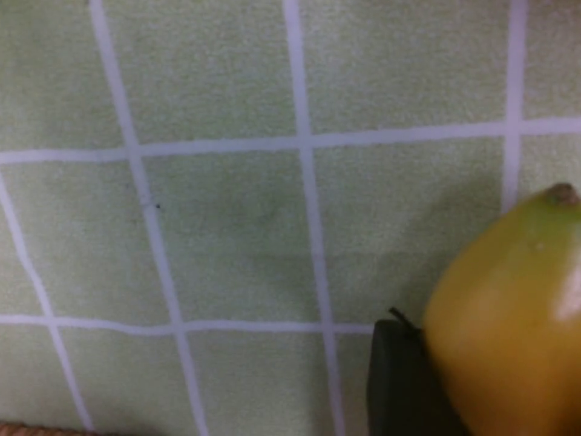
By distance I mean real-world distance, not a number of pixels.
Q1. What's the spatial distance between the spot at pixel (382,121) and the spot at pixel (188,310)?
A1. Roughly 0.07 meters

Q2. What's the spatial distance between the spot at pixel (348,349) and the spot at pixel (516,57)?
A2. Roughly 0.07 meters

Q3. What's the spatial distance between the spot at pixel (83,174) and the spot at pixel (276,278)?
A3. Roughly 0.05 meters

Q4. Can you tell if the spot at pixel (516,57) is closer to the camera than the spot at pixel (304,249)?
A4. Yes

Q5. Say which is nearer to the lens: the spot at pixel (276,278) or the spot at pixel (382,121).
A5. The spot at pixel (382,121)

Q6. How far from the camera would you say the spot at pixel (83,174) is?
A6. Roughly 0.13 meters

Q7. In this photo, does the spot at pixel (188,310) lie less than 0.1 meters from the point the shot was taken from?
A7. No

